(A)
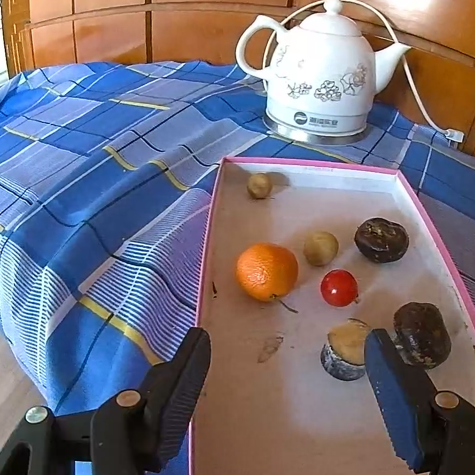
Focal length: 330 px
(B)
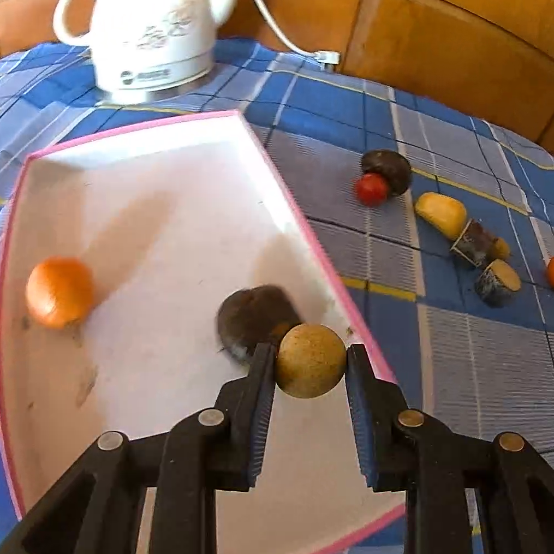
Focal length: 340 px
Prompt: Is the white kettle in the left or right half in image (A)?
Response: right

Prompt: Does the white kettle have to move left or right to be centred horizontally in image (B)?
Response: right

